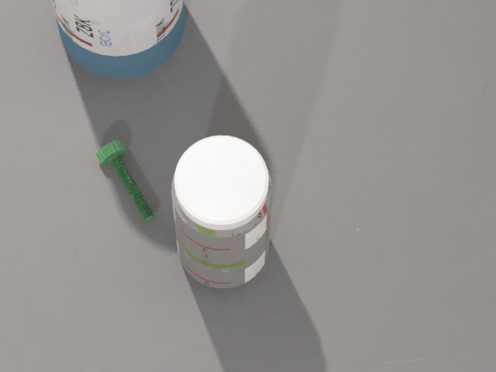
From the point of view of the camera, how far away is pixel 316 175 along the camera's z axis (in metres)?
1.25

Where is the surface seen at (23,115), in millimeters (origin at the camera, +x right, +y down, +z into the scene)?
(-152, -48, 1262)

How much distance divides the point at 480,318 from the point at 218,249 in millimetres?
197

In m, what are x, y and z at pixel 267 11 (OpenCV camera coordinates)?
(0.014, -0.121, 1.287)

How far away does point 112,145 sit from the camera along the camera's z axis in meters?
1.24

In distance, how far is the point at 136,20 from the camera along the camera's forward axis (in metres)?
1.18

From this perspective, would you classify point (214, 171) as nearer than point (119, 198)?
Yes

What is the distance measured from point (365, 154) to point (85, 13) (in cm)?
21.7

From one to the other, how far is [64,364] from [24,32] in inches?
9.32

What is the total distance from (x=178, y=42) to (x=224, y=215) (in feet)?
0.72

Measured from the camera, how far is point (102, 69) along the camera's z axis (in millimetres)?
1259

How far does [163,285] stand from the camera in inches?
48.21

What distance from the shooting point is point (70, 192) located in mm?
1245

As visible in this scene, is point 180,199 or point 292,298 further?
point 292,298

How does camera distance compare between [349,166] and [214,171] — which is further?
[349,166]

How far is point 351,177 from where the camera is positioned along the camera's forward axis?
4.097 ft

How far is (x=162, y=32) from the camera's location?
48.33 inches
